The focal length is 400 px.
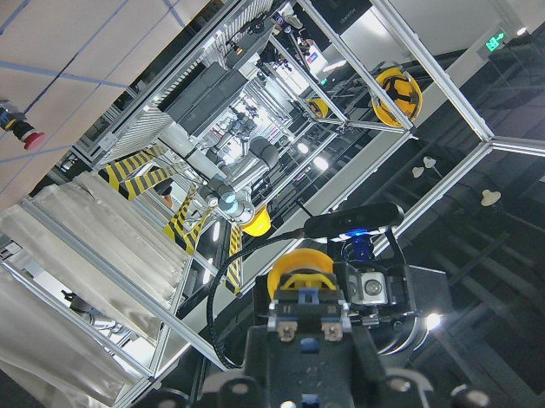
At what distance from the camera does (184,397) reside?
11.0 centimetres

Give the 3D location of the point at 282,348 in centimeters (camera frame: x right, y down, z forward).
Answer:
(0.4, 5.6, 15.4)

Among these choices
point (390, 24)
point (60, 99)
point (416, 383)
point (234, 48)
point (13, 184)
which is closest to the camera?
point (416, 383)

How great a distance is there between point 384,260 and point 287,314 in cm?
14.7

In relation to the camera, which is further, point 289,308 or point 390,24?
point 390,24

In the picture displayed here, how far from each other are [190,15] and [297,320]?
114.5 centimetres

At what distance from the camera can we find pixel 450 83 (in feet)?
4.029

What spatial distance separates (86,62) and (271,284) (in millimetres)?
776

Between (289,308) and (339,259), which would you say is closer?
(289,308)

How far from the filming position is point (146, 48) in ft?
3.440

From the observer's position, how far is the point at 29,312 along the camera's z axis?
2188 mm

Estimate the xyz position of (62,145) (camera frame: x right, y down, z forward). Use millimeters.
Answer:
(-596, -165, 1150)

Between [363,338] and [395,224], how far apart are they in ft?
0.710

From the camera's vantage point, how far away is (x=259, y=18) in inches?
85.73

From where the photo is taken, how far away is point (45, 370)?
2207 millimetres

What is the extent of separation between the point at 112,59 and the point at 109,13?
0.702 ft

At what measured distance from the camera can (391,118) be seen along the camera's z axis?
1.939 metres

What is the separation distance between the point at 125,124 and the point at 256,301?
1743 mm

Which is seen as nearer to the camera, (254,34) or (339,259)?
(339,259)

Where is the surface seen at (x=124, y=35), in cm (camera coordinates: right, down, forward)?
(-31.1, -35.6, 85.0)

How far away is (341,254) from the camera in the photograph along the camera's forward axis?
0.346m

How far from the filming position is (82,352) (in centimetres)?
237.3

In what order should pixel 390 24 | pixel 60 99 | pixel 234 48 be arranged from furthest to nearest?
pixel 234 48
pixel 390 24
pixel 60 99
